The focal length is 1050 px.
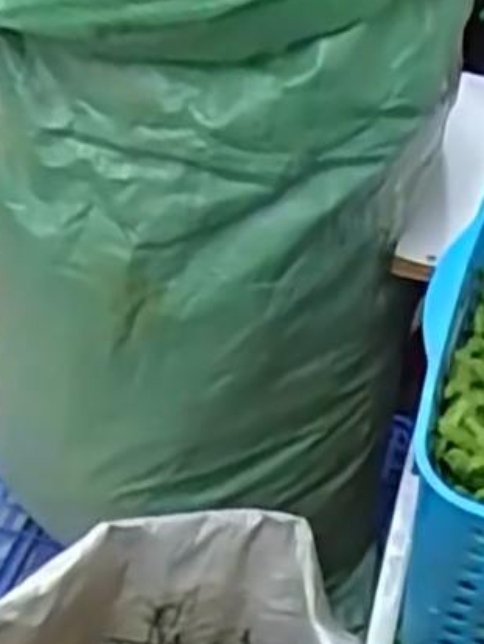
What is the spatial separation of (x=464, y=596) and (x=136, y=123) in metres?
0.341

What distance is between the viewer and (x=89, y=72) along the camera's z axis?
0.656 m

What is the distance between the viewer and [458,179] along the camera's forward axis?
107.9 centimetres

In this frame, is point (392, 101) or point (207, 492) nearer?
point (392, 101)

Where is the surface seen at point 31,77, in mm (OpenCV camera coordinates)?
(-129, -151, 663)

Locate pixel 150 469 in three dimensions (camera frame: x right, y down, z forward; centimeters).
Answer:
(-7.1, 11.6, 83.7)

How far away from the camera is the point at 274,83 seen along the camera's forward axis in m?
0.619

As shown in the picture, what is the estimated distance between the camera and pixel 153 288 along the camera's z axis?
712 mm

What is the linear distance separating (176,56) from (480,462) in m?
0.291

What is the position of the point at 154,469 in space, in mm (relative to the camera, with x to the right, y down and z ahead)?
(-68, 116, 837)

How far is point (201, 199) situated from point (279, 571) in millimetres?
339

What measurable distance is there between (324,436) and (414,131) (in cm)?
31.4

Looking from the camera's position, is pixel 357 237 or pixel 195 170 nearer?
pixel 195 170

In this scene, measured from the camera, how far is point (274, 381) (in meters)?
0.775

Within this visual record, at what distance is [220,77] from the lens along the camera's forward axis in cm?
62.9

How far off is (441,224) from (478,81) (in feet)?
0.729

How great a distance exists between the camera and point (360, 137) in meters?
0.659

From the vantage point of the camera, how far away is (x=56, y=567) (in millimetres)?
776

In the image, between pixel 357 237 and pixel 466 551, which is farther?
pixel 357 237

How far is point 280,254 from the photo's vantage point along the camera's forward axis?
2.303 ft

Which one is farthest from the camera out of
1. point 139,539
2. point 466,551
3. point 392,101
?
point 139,539

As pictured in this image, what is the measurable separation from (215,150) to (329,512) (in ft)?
1.454

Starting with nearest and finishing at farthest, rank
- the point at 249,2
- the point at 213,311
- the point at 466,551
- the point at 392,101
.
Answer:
1. the point at 466,551
2. the point at 249,2
3. the point at 392,101
4. the point at 213,311
